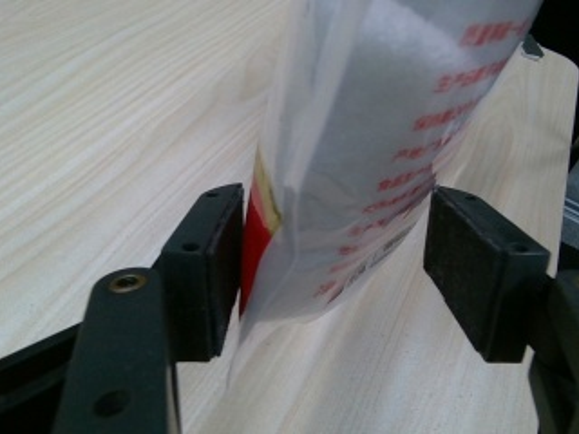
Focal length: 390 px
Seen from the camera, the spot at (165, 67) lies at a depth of 30 cm.
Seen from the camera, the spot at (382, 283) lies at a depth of 21 cm.
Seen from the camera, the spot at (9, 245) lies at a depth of 20 cm.
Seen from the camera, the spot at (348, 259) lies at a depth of 12 cm.
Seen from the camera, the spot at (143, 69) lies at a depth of 30 cm.
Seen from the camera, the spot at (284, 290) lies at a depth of 11 cm.
